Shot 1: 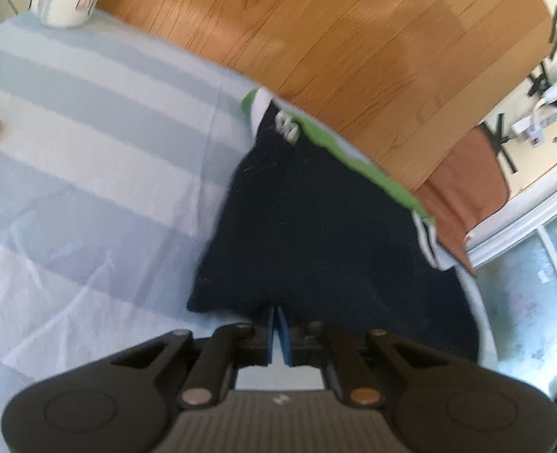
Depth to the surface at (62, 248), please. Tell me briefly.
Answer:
125 millimeters from the camera.
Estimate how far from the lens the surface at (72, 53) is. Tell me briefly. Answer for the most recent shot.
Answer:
Approximately 204 millimeters.
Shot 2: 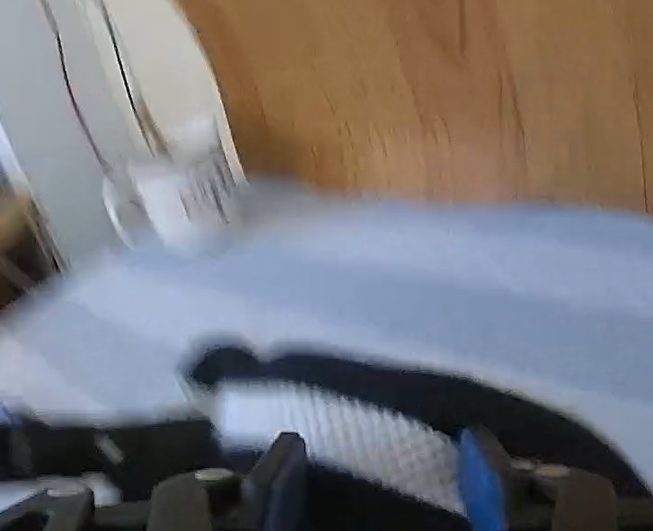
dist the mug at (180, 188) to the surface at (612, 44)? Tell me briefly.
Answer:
About 314 millimeters apart.
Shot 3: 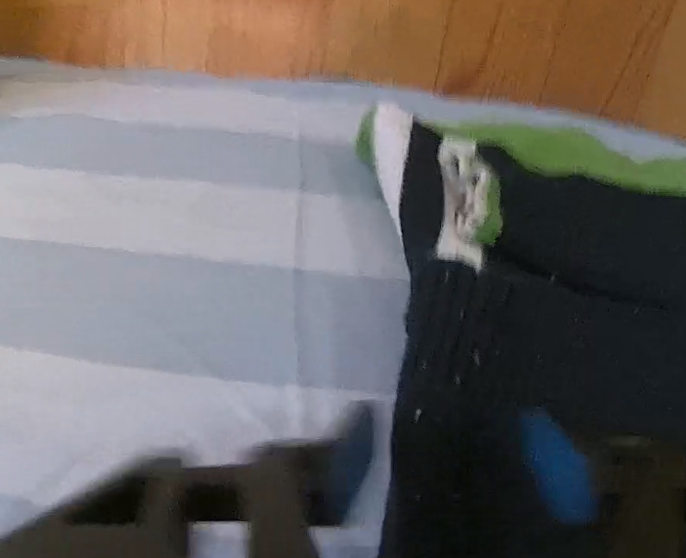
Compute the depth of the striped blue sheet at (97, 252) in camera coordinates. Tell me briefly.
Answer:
Close to 243 millimeters.
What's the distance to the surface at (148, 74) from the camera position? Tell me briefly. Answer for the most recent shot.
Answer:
393 millimeters.
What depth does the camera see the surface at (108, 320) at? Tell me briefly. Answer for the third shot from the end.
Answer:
Close to 123 millimeters.
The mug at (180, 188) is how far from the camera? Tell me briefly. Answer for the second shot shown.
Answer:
Looks like 491 millimeters.
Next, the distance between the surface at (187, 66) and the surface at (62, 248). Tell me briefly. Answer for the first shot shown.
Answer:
Best guess: 299 millimeters.
